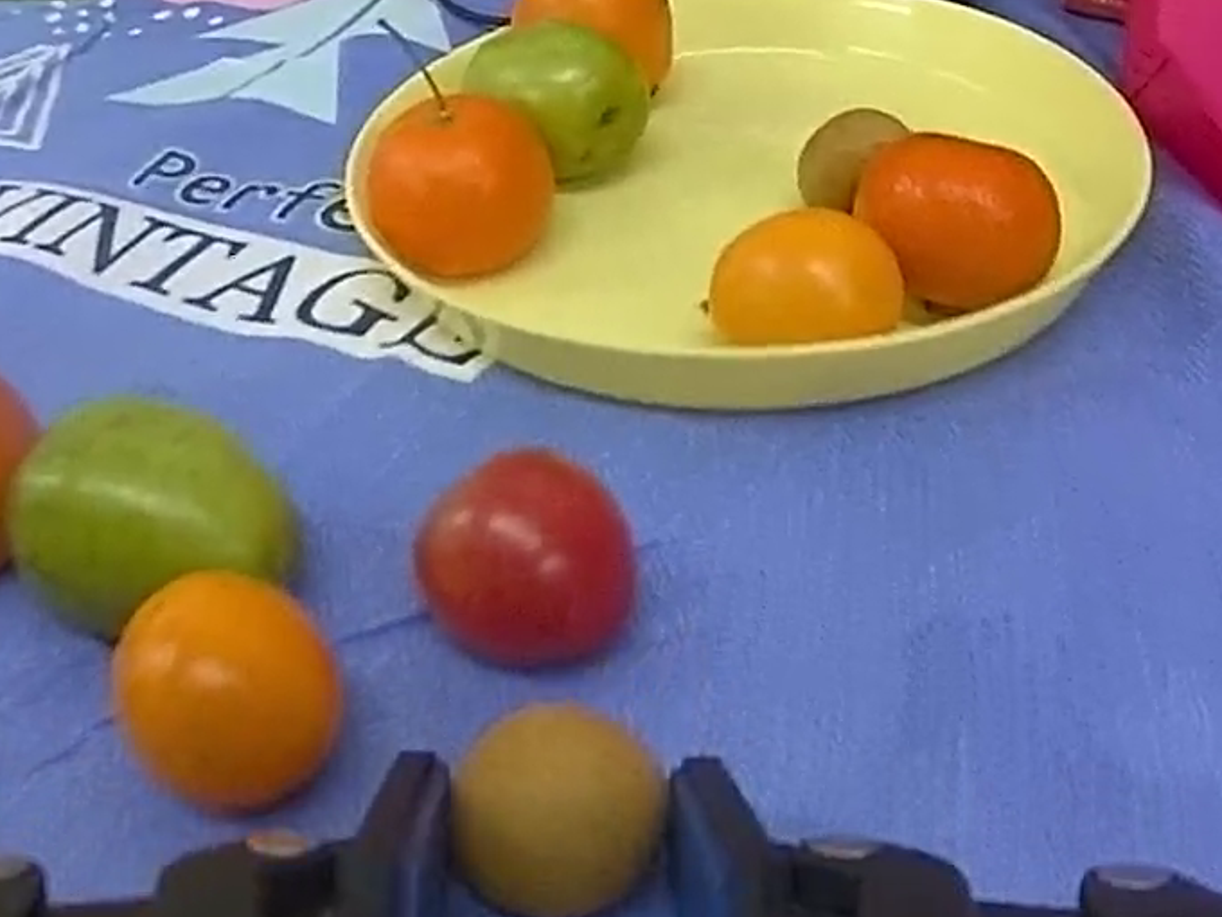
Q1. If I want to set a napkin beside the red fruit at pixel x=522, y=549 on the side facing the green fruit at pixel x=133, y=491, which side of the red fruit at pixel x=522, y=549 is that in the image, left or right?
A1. left

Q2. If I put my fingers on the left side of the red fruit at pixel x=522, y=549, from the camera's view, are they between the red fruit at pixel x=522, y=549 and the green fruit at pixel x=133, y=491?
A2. yes

